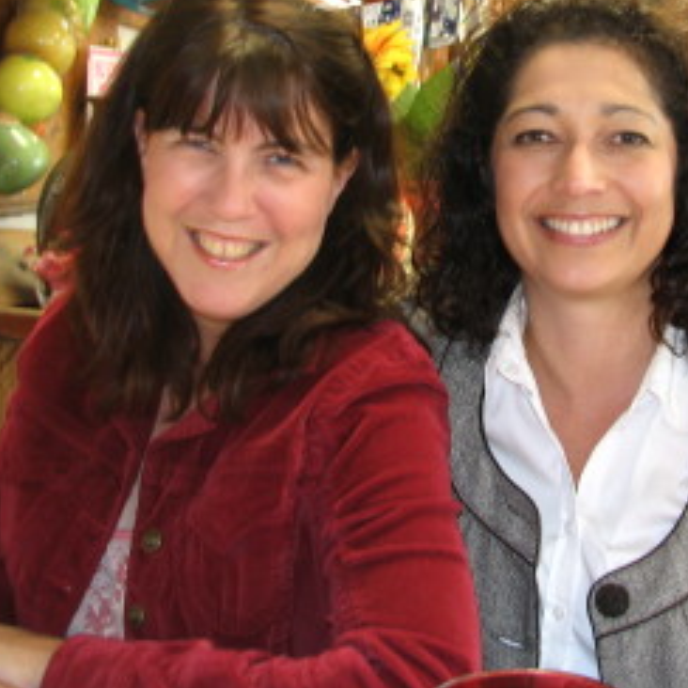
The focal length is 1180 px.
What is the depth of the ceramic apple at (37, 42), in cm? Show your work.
Opposite edges: (8, 25), (78, 53)
Real size ≈ 9.6 cm
Apparent size = √((78 - 8)² + (53 - 25)²) = 75 px
Distance from the camera = focal length · real size / apparent size = 1180 · 9.6 / 75 = 151.0 cm
